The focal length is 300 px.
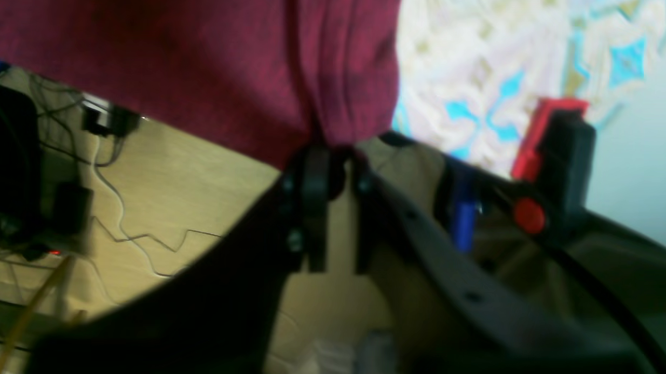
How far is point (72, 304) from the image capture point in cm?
109.6

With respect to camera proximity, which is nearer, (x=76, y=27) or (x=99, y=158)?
(x=76, y=27)

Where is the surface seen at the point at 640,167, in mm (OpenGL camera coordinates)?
(245, 16, -231)

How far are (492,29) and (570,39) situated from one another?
0.159 feet

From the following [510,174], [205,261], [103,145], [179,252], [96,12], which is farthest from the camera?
[179,252]

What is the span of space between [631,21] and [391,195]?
0.619ft

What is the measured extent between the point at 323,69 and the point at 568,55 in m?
0.144

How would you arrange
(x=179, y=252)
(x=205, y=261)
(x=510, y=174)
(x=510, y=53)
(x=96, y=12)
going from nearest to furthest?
(x=205, y=261)
(x=96, y=12)
(x=510, y=53)
(x=510, y=174)
(x=179, y=252)

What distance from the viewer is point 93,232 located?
965mm

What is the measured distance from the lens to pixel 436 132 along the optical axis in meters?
0.180

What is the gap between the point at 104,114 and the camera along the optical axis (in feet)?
2.516

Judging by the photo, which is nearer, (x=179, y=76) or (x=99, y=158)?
(x=179, y=76)

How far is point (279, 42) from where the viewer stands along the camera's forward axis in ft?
0.399

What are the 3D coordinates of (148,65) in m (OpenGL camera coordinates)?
(-0.077, 0.051, -0.123)

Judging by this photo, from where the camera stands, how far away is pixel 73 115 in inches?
30.83

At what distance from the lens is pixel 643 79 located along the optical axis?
7.16 inches

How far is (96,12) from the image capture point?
115 millimetres

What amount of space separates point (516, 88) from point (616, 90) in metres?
0.071

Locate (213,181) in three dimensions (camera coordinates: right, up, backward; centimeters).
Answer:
(-37.6, 1.8, -93.4)

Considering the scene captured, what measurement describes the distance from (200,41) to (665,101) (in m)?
0.292

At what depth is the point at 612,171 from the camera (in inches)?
9.04

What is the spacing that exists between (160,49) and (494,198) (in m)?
0.230
